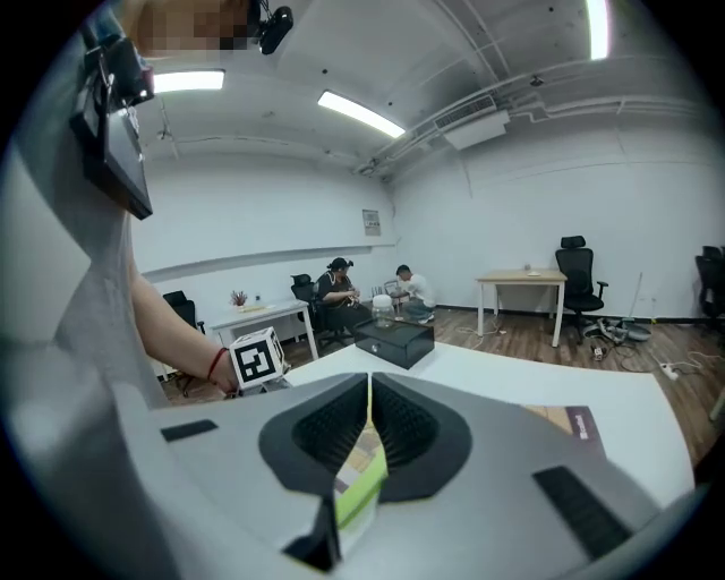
Along the camera's viewing axis, the surface at [426, 291] is 2.62 m out.
The nearer to the camera, of the surface at [509, 240] and the surface at [433, 155], is the surface at [509, 240].
The surface at [392, 276] and the surface at [327, 235] sit about 1.70 m from each other.
The direct distance between the surface at [509, 240] and the surface at [433, 155] works out to 2.11 m.
